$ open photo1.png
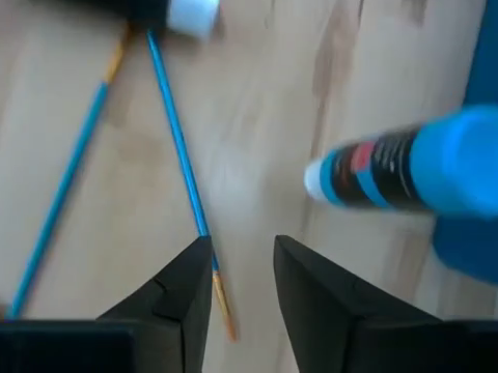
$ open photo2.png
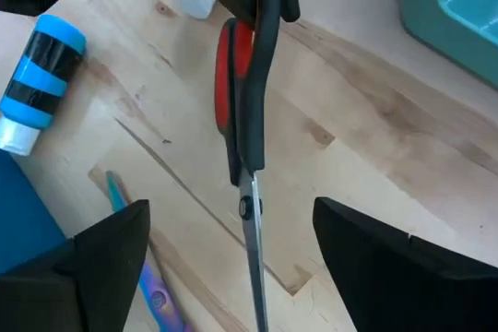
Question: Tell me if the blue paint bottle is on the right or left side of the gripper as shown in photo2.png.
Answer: left

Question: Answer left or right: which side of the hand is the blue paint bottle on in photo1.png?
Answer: right

